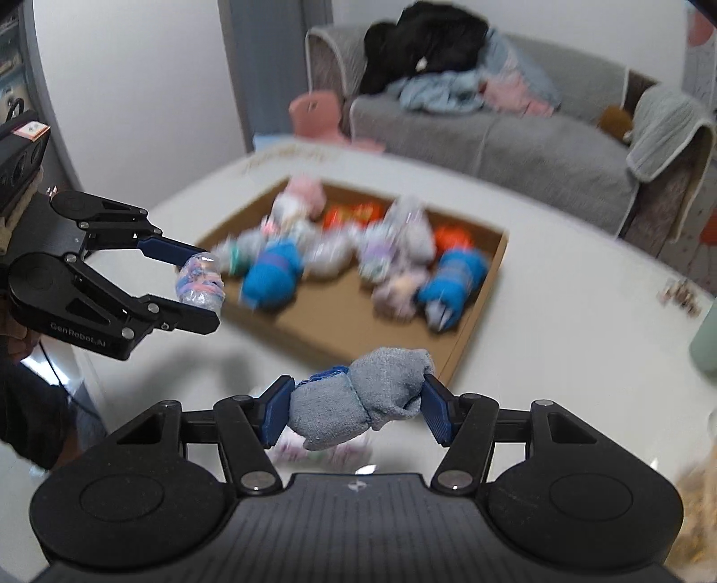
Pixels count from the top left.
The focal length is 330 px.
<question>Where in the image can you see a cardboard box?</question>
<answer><472, 322></answer>
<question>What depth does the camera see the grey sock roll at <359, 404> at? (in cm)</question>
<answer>around 12.5 cm</answer>
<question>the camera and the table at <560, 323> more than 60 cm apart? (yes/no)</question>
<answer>no</answer>
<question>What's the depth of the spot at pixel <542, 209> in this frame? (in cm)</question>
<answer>around 45.1 cm</answer>
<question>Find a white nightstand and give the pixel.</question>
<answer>This image doesn't seem to have a white nightstand in it.</answer>
